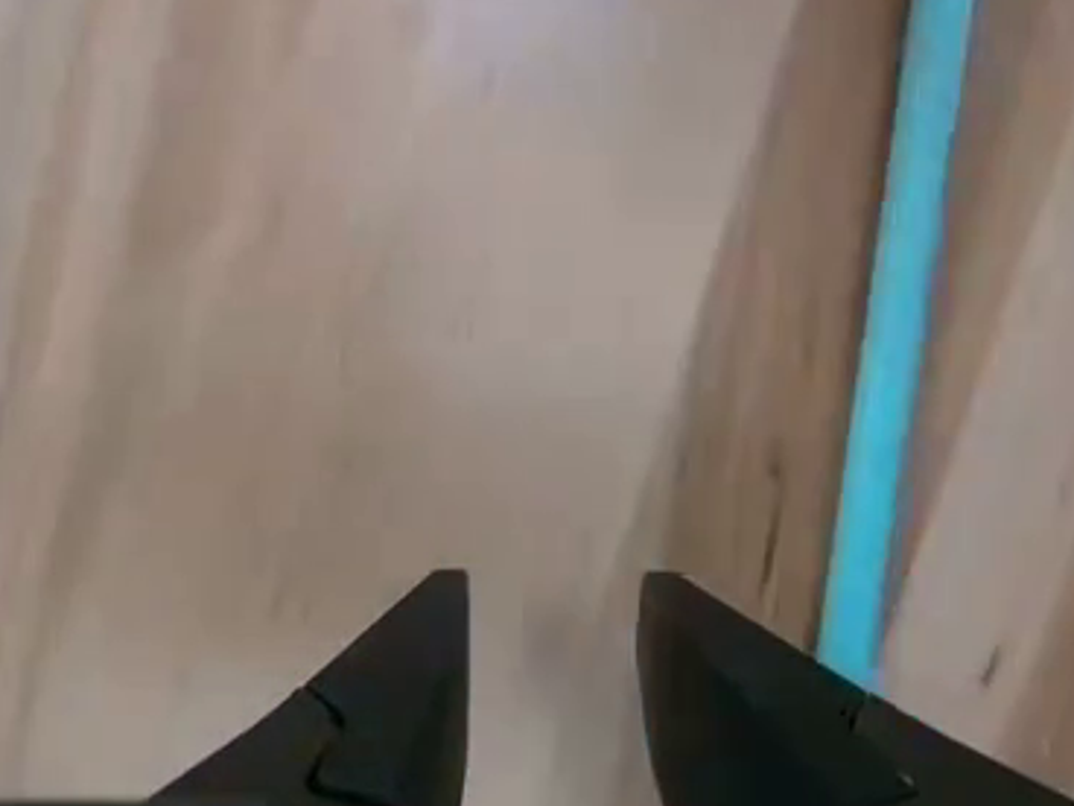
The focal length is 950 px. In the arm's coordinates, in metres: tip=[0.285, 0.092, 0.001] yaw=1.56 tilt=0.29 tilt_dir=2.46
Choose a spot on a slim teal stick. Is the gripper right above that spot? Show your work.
Slim teal stick: at (874, 492)
Spot straight below the gripper: (536, 583)
Offset right in the picture ~ 0.047 m
Offset up in the picture ~ 0.012 m
Picture right, in the arm's axes = (cos(yaw), sin(yaw)) = (cos(1.56), sin(1.56)) = (0.011, 1.000)
Picture up, in the arm's axes = (-sin(yaw), cos(yaw)) = (-1.000, 0.011)
Move = offset right * picture right + offset up * picture up = 0.047 * (0.011, 1.000) + 0.012 * (-1.000, 0.011) = (-0.011, 0.047) m
Goal = tip + move = (0.285, 0.092) + (-0.011, 0.047) = (0.274, 0.139) m
Length of the move = sqrt((-0.011)**2 + 0.047**2) = 0.048 m
Lined up (within 0.02 m)? 0.048 >= 0.02, so no
